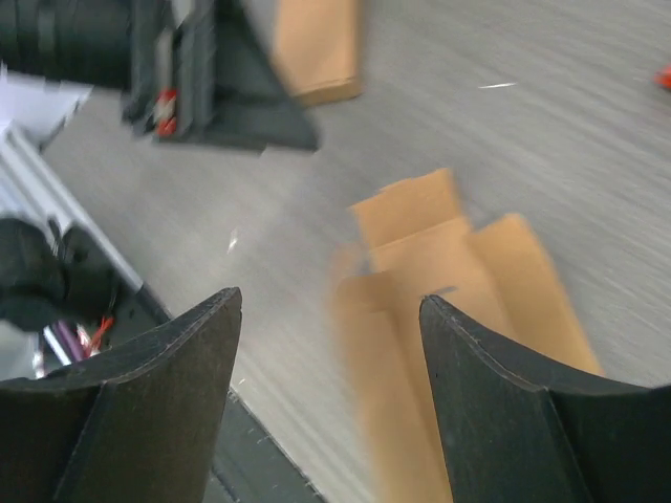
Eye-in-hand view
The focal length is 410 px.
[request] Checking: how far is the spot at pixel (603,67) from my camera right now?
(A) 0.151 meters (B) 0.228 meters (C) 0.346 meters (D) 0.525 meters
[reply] (C) 0.346 meters
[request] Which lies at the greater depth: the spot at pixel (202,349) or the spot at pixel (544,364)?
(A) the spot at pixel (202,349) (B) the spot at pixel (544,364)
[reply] (A) the spot at pixel (202,349)
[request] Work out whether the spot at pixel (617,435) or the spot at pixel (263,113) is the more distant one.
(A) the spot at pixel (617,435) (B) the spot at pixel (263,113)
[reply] (B) the spot at pixel (263,113)
